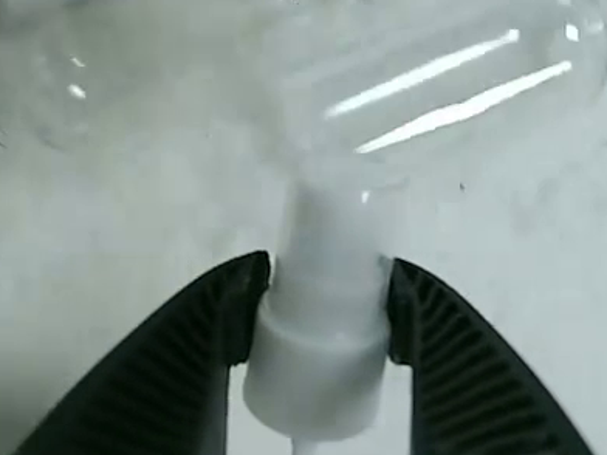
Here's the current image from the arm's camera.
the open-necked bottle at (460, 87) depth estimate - 22.0 centimetres
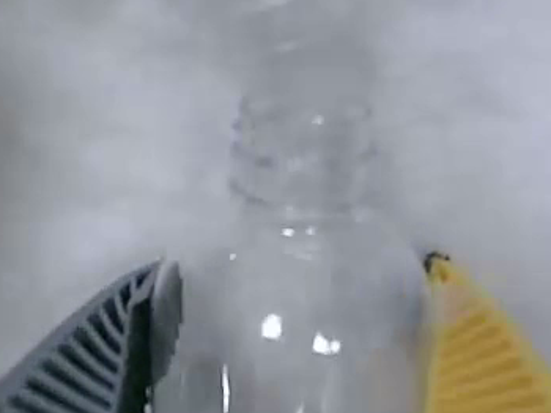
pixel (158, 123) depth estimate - 12.9 centimetres
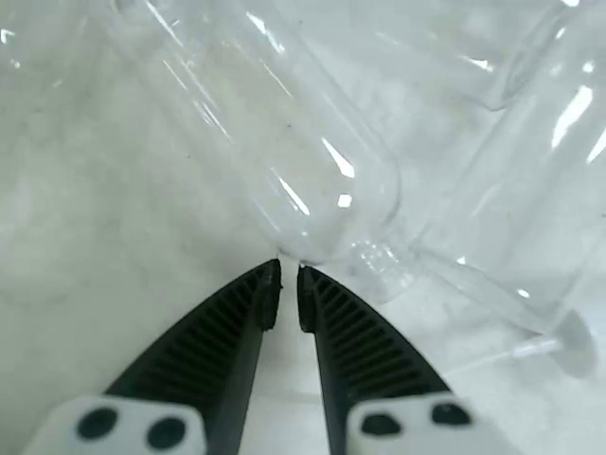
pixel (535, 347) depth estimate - 14.0 centimetres
